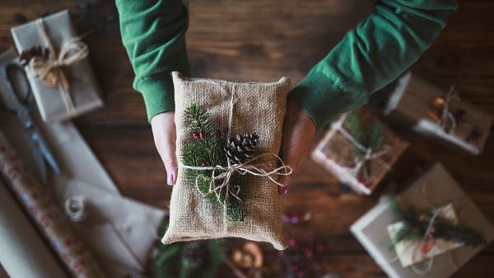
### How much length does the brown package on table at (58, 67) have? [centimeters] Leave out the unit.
19.5

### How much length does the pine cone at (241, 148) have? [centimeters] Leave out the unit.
5.0

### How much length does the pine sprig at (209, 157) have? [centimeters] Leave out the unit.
16.5

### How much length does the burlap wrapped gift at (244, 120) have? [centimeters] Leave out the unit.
21.1

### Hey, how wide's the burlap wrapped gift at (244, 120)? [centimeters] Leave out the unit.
13.6

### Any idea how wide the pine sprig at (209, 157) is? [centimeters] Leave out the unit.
5.7

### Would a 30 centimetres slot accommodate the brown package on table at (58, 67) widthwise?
yes

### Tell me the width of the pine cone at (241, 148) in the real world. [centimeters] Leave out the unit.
3.5

